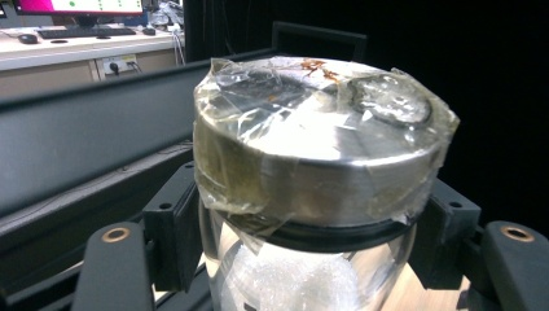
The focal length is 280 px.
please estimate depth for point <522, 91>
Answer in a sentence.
Along the camera's viewing axis, point <522, 91> is 74.0 centimetres out.
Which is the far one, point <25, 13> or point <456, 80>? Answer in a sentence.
Between point <25, 13> and point <456, 80>, the greater distance from the camera belongs to point <25, 13>.
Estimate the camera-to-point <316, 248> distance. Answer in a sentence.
The camera sees point <316, 248> at a depth of 6.2 centimetres.
